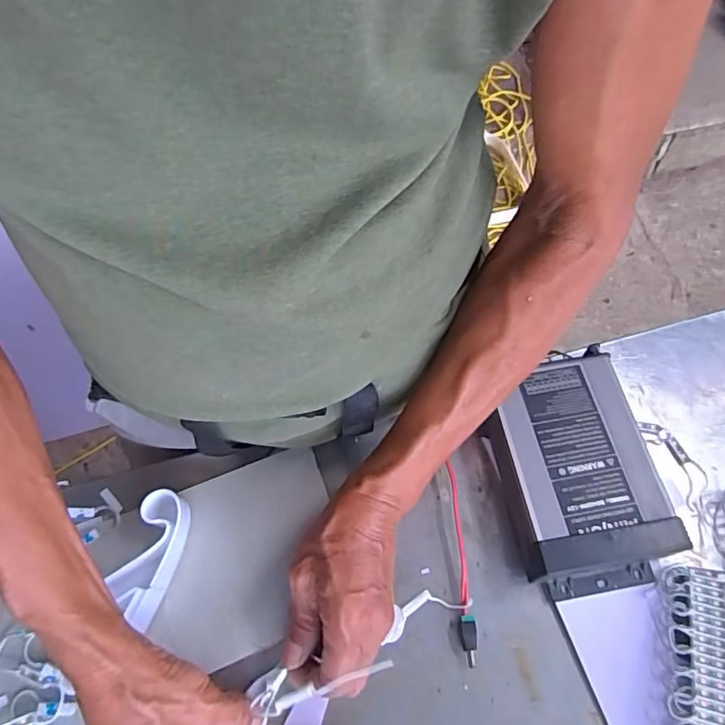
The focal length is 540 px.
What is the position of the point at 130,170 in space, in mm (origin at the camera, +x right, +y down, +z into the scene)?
(-100, -83, 236)

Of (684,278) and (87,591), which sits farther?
(684,278)

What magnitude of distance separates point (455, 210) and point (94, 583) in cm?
30.4

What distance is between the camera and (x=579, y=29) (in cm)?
22.8

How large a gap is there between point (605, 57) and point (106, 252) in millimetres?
235

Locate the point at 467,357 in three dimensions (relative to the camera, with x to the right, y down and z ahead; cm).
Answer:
(7.1, -0.3, 36.0)

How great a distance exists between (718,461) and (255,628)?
409 millimetres

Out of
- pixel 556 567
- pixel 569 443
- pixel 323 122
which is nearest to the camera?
pixel 323 122

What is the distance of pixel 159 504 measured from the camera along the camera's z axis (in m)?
0.41

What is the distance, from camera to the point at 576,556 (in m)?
0.38

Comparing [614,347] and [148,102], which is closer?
[148,102]

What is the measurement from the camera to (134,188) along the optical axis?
24.3 cm

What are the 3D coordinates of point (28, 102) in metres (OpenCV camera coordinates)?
(-0.122, -0.095, 0.201)

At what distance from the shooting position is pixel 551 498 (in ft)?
1.31

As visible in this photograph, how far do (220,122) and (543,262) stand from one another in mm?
205

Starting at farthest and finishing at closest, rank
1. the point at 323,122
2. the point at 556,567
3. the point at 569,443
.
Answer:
the point at 569,443, the point at 556,567, the point at 323,122

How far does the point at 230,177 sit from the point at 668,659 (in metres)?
0.44

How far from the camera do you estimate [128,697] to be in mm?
304

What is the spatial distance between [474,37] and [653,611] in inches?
16.14

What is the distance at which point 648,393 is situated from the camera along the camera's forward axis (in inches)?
19.22

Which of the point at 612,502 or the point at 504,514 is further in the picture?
the point at 504,514

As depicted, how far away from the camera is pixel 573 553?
1.248ft

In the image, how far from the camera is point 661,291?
4.800 feet
